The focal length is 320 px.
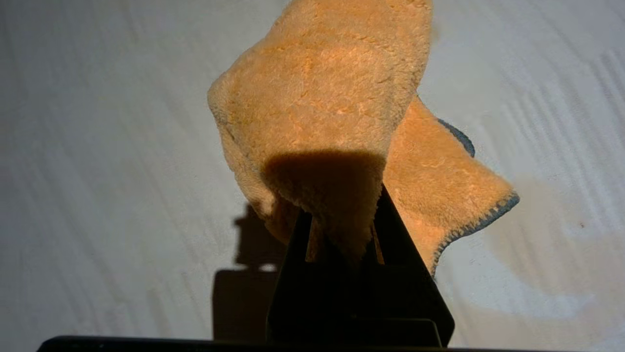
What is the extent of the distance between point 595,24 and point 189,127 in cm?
25.4

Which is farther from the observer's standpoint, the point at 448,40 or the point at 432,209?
the point at 448,40

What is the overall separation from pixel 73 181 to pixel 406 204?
183 mm

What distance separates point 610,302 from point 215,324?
21.7 centimetres

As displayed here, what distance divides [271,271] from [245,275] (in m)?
0.014

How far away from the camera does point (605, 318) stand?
0.569 ft

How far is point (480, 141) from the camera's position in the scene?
0.185m

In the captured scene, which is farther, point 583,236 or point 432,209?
point 583,236

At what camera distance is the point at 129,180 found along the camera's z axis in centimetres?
18.0

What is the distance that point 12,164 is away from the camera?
0.594 ft

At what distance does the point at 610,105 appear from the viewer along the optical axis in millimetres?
188

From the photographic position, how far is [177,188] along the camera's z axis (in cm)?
18.0

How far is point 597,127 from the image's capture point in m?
0.186

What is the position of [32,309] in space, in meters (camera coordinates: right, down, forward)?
(-0.153, 0.070, 0.171)

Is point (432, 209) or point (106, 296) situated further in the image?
point (106, 296)

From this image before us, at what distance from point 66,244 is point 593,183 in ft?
0.991

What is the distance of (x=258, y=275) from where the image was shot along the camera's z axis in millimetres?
175

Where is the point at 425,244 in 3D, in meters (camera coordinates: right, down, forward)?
(0.046, 0.026, 0.131)

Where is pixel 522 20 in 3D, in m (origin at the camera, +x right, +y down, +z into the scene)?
(0.129, -0.098, 0.194)

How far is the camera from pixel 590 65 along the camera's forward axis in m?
0.191
